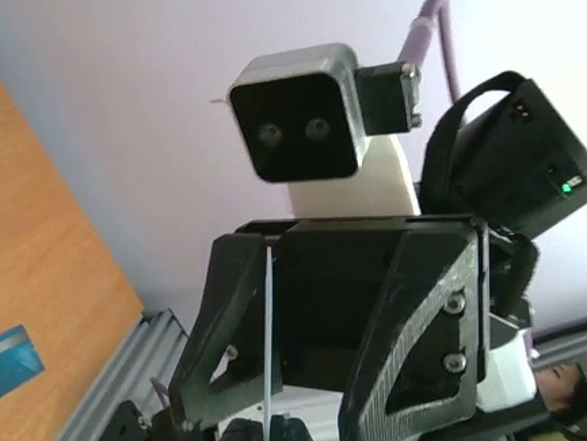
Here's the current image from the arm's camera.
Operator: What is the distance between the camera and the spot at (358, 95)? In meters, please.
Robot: 0.179 meters
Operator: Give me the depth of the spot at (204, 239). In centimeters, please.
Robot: 76.6 centimeters
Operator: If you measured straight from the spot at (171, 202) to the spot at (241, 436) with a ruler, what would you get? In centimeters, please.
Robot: 68.9 centimeters
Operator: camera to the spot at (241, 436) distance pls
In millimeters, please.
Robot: 80 millimeters
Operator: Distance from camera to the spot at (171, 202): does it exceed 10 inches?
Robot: yes
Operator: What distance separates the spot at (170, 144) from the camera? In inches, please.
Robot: 28.3 inches
